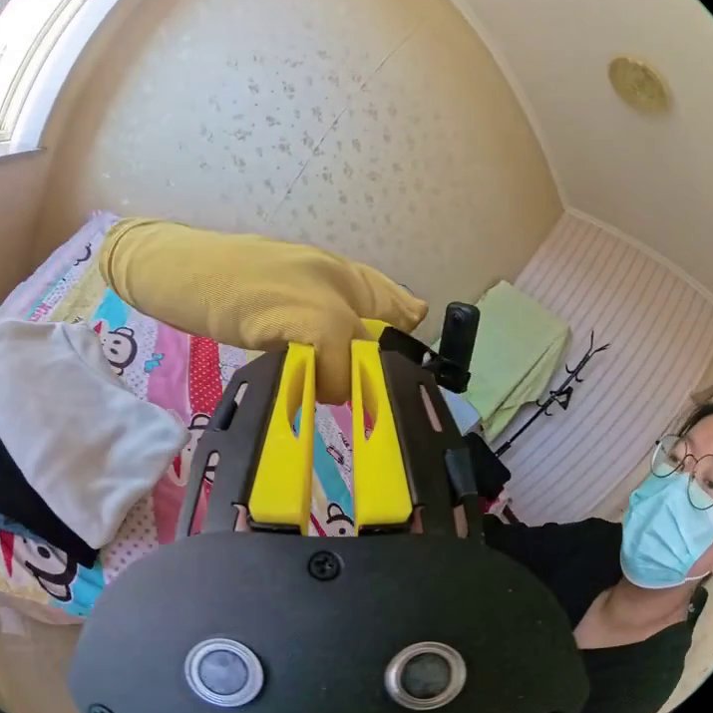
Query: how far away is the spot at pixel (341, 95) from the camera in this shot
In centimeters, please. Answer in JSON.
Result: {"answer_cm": 101.4}
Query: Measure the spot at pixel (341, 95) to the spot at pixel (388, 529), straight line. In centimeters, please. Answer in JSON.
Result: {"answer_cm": 162.4}
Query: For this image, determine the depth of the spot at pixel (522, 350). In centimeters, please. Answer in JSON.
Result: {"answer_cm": 213.9}
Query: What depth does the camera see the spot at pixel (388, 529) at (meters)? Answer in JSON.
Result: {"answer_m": 0.063}
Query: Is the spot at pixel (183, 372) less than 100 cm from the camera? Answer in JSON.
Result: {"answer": true}
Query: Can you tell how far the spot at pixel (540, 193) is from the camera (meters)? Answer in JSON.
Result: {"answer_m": 1.977}
